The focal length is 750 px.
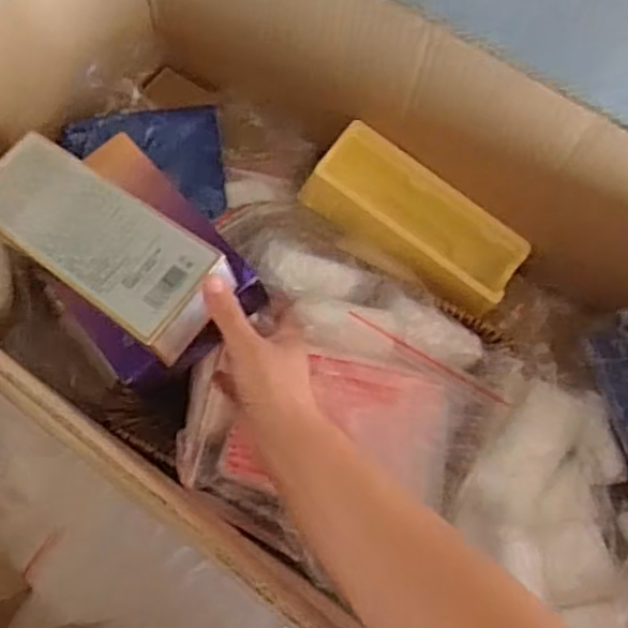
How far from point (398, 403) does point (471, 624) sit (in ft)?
0.782

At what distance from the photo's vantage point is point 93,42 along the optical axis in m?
0.644

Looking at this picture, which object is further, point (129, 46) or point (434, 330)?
point (129, 46)

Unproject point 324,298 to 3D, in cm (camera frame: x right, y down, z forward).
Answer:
(0.8, -1.3, 60.7)

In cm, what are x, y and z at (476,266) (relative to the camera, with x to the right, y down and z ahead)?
(14.6, -4.3, 68.4)

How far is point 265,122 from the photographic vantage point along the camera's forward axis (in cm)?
71.0

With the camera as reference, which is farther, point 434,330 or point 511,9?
point 511,9

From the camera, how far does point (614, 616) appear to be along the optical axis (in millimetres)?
520

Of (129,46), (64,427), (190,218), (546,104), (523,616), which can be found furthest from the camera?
(129,46)

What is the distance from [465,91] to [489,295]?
17.0cm

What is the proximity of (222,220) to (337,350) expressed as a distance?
0.163m

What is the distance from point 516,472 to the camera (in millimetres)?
556

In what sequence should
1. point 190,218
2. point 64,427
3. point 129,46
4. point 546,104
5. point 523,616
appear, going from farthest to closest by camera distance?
point 129,46 > point 190,218 > point 546,104 > point 64,427 > point 523,616

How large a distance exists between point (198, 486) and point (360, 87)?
0.349 metres

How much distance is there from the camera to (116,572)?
612 millimetres

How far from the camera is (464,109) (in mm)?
580

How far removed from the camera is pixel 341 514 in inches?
16.05

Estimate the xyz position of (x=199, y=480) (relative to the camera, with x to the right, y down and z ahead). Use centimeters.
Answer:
(-8.7, 12.7, 57.4)

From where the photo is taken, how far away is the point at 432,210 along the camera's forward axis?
67.7 centimetres

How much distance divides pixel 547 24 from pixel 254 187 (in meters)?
0.313

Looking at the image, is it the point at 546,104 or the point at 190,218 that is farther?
the point at 190,218

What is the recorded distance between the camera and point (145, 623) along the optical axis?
60.6 centimetres

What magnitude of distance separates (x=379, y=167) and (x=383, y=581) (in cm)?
38.0
